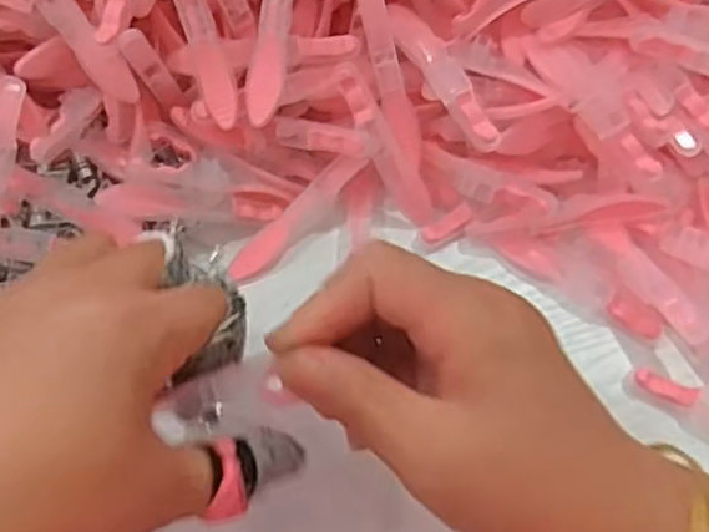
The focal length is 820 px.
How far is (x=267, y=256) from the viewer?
0.344 metres

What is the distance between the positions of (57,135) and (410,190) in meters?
0.147

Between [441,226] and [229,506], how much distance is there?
164 mm

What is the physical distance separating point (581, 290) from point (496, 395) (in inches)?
5.14

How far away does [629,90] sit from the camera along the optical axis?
0.340 metres

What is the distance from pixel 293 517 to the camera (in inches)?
11.88

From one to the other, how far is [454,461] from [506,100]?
6.62 inches

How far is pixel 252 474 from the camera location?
0.243 metres

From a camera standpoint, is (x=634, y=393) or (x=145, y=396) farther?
(x=634, y=393)

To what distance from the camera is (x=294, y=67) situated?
0.332 metres

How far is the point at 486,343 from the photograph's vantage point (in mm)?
234

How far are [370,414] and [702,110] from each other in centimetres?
20.9

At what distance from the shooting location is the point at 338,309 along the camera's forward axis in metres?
0.245

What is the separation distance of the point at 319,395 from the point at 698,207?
0.201m

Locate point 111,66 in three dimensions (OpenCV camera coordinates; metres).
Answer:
(-0.097, -0.079, 0.314)

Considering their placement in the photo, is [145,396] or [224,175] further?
[224,175]

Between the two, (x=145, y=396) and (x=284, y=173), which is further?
(x=284, y=173)

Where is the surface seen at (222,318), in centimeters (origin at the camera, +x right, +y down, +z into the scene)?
(-4.0, 1.5, 24.2)

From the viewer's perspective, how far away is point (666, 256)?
351 mm

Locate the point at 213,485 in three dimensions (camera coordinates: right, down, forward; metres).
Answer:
(-0.040, 0.061, 0.232)

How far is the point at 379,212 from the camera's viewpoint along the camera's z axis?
360 mm
